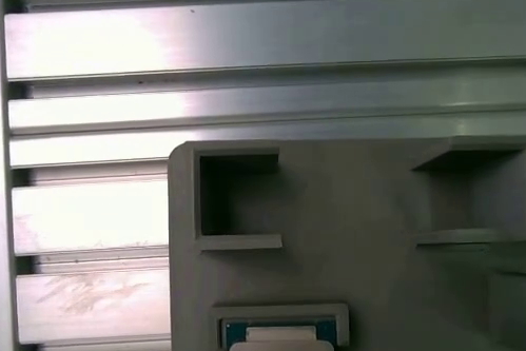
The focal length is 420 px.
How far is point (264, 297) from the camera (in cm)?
18.4
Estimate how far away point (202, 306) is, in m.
0.183
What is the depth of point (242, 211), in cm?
18.5
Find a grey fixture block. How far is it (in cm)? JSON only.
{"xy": [482, 195], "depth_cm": 17.7}
